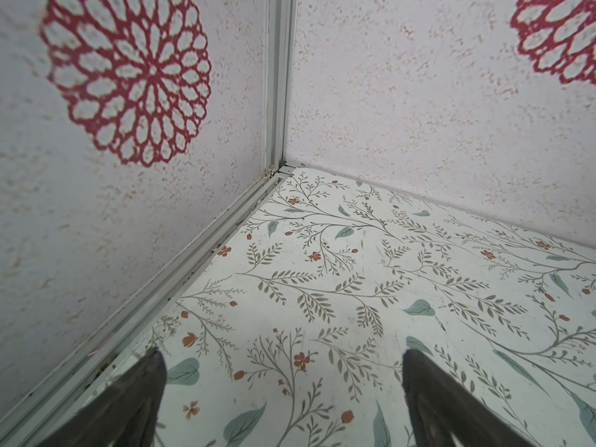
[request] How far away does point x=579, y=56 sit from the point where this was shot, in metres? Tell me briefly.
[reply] 0.305 m, roughly.
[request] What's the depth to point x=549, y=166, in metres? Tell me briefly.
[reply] Roughly 0.369 m from the viewpoint.
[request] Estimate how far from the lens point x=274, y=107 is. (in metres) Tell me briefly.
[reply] About 0.442 m from the camera.
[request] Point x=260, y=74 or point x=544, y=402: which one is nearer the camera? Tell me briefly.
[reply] Should be point x=544, y=402.
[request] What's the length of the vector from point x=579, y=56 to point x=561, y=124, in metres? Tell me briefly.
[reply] Just about 0.073 m.
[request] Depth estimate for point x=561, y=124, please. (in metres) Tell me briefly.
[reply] About 0.342 m.
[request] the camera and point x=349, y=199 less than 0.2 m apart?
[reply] No.
